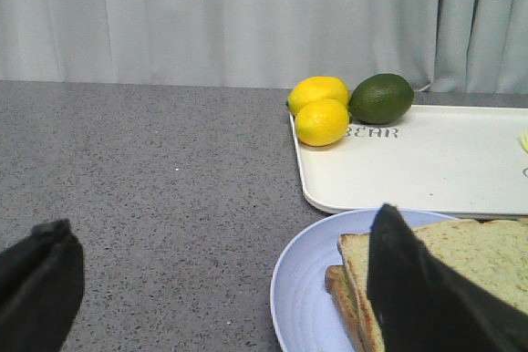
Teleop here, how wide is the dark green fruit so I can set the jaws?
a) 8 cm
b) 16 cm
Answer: a) 8 cm
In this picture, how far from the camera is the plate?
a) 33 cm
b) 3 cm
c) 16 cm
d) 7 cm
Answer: a) 33 cm
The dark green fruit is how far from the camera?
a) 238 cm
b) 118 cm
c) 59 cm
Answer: c) 59 cm
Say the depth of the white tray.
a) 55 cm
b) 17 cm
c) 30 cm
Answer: a) 55 cm
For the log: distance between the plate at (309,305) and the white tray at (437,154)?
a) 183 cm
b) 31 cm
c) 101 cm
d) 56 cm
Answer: b) 31 cm
